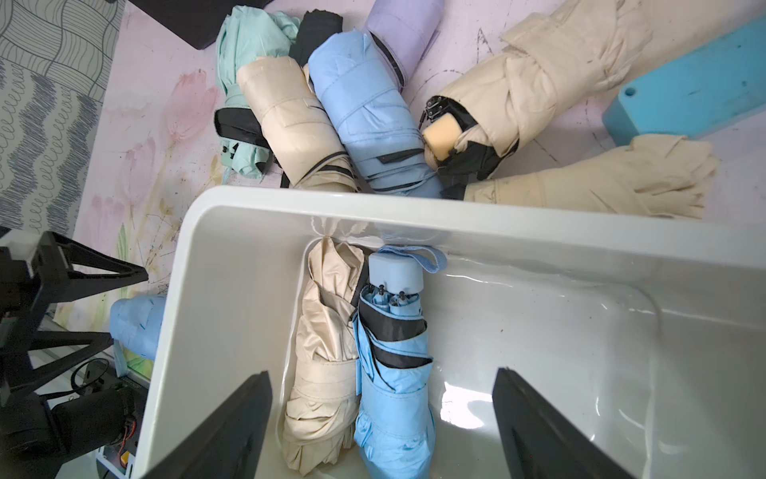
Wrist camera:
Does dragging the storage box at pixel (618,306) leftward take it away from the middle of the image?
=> no
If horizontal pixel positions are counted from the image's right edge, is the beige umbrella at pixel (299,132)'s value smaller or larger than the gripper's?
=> larger
